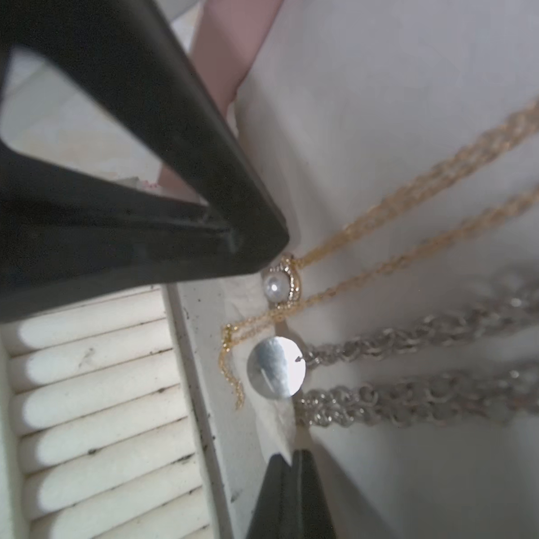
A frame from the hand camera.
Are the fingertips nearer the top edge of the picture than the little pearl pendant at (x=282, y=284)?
No.

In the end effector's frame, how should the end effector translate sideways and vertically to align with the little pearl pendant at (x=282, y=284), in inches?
To line the gripper up with the little pearl pendant at (x=282, y=284) in its own frame, it should move 0.1 inches to the left and 1.8 inches up.

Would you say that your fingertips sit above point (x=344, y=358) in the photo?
No.

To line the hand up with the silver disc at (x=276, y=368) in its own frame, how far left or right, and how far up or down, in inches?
In the gripper's frame, pointing the fingers straight at the silver disc at (x=276, y=368) calls for a shift of 0.1 inches to the left and 1.0 inches up.

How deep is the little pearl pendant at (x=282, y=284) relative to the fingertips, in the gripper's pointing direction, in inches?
The little pearl pendant at (x=282, y=284) is 1.0 inches ahead.

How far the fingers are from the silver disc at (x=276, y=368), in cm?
The silver disc at (x=276, y=368) is 2.7 centimetres away.

